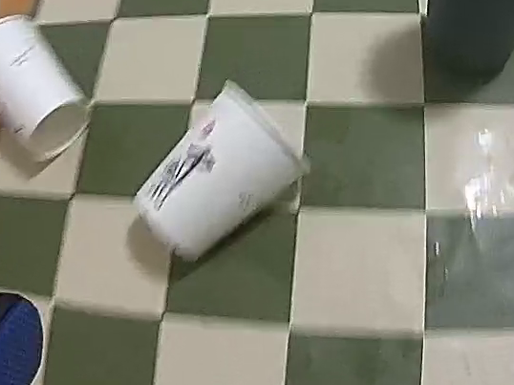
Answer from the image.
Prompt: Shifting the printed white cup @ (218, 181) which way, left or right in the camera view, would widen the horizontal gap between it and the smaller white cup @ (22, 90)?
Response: right

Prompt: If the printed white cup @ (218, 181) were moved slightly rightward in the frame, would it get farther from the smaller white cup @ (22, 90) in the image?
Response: yes

